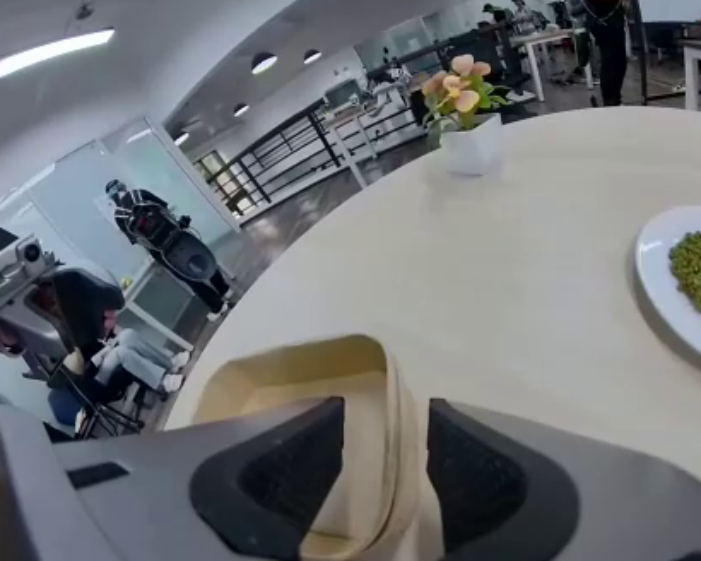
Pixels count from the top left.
Query: Distance, the surface at 529,88 to the surface at 371,315? In centimeters, please. Roughly is fine.
Result: 386
Query: Report the depth value at the surface at 371,315. In centimeters, please. Roughly is fine.
Result: 24
Query: Which of these two is further from the camera: the surface at 435,134, the surface at 529,88?
Result: surface at 529,88
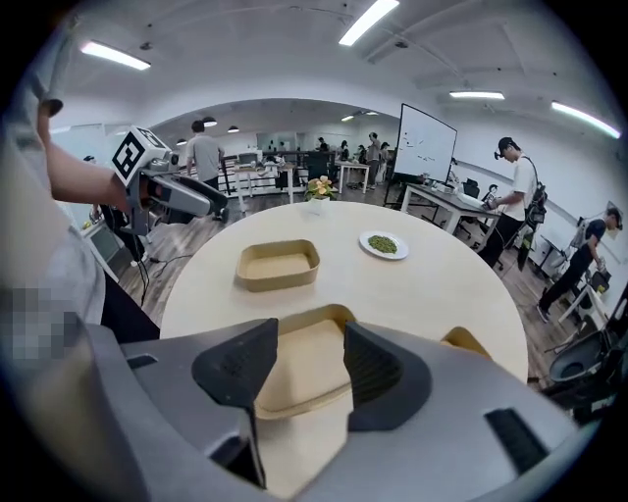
Query: Distance, the surface at 340,228 to the surface at 444,236? In centimeters, please. Roughly is fine.
Result: 47
Query: Report the depth value at the surface at 378,186. In centimeters, please. Roughly is fine.
Result: 432
Query: Which of these two is further from the camera: the surface at 225,190, the surface at 383,193?
Result: surface at 383,193
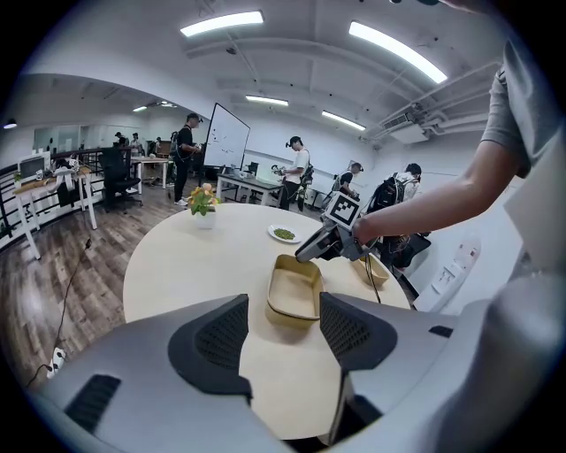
Query: Distance, the surface at 228,216 to the surface at 353,213? In centimeters, please. Roughly is fine.
Result: 53
Query: Report the depth value at the surface at 319,181. In centimeters, please. Roughly is fine.
Result: 445
Query: Which of these two is further from the camera: the surface at 344,120, the surface at 353,213?
Result: surface at 344,120
